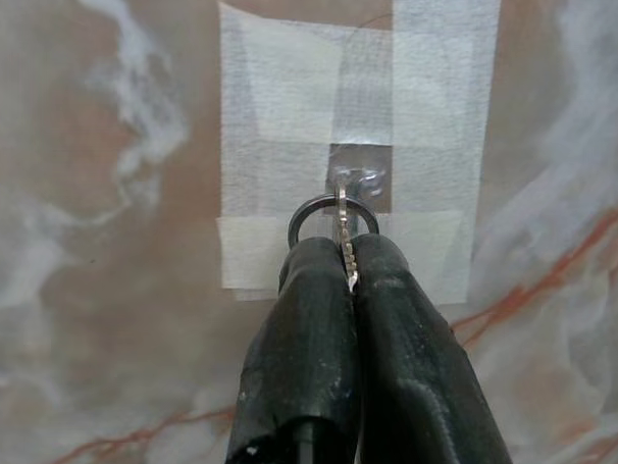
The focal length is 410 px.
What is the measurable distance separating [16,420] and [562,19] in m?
0.236

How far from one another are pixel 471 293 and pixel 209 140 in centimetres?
12.0

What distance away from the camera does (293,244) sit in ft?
0.463

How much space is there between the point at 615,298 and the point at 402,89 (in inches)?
6.04

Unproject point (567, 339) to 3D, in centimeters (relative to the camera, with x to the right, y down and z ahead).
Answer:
(12.3, 5.1, 19.7)

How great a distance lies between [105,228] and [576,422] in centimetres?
25.5

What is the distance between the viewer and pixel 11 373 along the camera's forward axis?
150 millimetres

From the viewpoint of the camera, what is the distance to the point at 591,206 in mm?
163

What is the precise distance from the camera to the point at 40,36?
0.346 ft

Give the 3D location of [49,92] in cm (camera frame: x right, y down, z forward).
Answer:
(-7.0, -3.8, 11.1)

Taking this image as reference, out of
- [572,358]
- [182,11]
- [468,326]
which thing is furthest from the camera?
[572,358]

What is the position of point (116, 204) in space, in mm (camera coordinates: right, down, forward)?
(-60, -9, 128)

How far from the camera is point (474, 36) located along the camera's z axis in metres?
0.122

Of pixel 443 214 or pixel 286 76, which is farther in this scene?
pixel 443 214

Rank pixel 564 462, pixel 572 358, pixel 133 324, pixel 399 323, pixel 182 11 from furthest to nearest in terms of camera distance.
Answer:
pixel 564 462 > pixel 572 358 > pixel 133 324 > pixel 182 11 > pixel 399 323

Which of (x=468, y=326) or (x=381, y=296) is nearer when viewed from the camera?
(x=381, y=296)

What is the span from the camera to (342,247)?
109 mm

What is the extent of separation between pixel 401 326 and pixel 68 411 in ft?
0.515

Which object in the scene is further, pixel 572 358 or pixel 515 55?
pixel 572 358

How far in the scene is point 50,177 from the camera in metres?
0.120

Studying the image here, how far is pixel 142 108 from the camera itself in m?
0.117

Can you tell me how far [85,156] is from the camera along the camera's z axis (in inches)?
4.70
